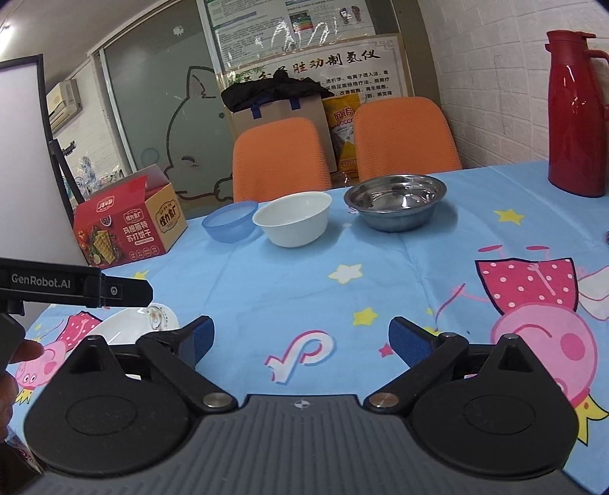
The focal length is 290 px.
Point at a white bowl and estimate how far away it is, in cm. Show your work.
Position in the image: (303, 222)
Edge pixels: (262, 230), (328, 211)
Size in the image = √((328 - 262)² + (230 - 211)²) = 69 px
Physical size ≈ 8.8 cm
Distance = focal length · physical size / size in the image = 290 · 8.8 / 69 = 37.0 cm
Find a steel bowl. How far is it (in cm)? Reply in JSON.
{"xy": [417, 196], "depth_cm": 38.6}
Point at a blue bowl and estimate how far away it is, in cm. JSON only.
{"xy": [233, 225], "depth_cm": 42.2}
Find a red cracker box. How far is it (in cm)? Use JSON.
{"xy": [134, 219], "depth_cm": 45.9}
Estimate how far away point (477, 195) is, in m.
0.395
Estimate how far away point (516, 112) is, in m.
0.571
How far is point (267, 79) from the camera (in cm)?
117.1
